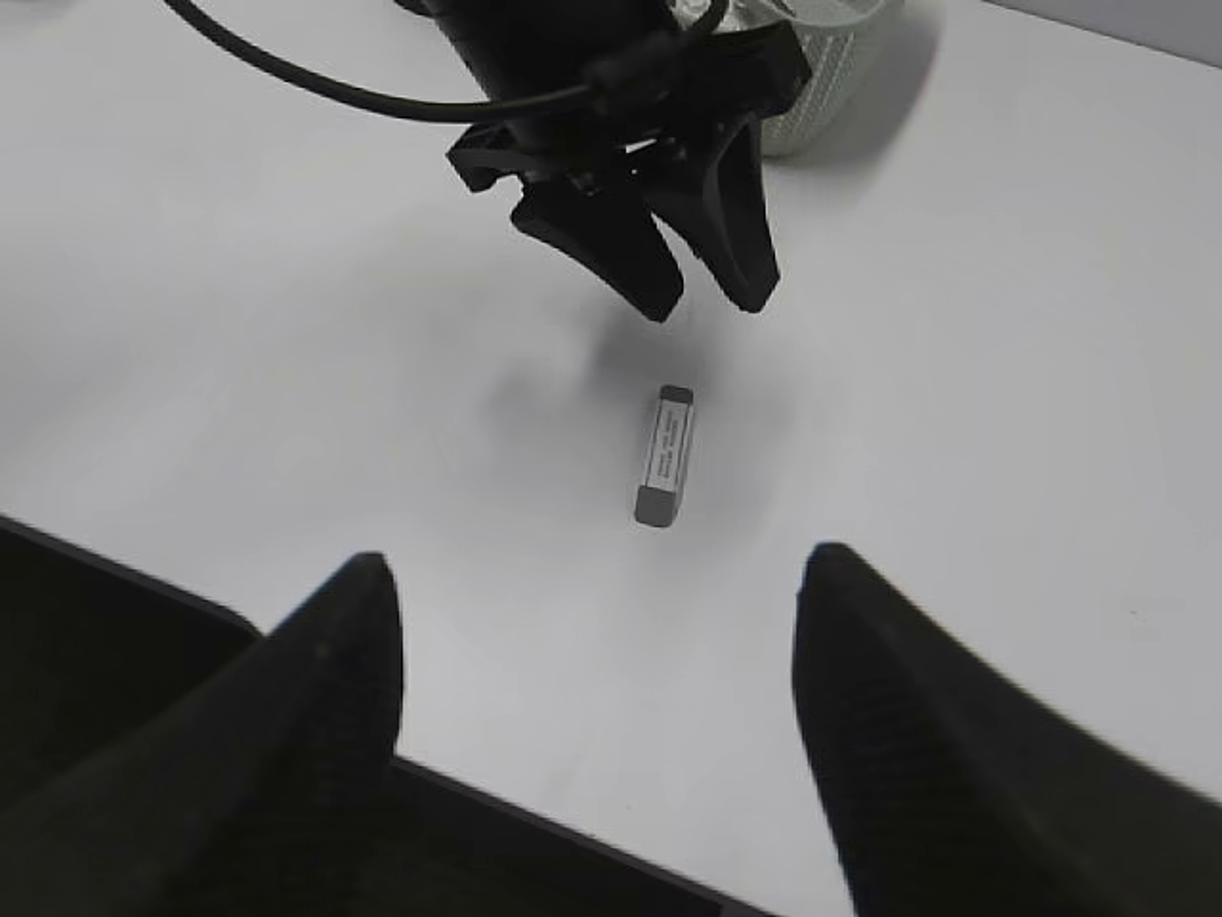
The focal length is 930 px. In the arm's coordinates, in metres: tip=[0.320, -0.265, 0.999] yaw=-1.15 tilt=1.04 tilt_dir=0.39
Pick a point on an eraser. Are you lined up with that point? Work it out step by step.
Eraser: at (659, 495)
Going straight down, the gripper lands at: (561, 903)
Offset right in the image ≈ 0.037 m
Offset up in the image ≈ 0.144 m
Image right, in the arm's axes = (cos(yaw), sin(yaw)) = (cos(-1.15), sin(-1.15)) = (0.408, -0.913)
Image up, in the arm's axes = (-sin(yaw), cos(yaw)) = (0.913, 0.408)
Move = offset right × image right + offset up × image up = 0.037 × (0.408, -0.913) + 0.144 × (0.913, 0.408) = (0.147, 0.025) m
Goal = tip + move = (0.320, -0.265) + (0.147, 0.025) = (0.467, -0.240) m
Length of the move = √(0.147² + 0.025²) = 0.149 m
Lined up (within 0.02 m)? 0.149 ≥ 0.02, so no
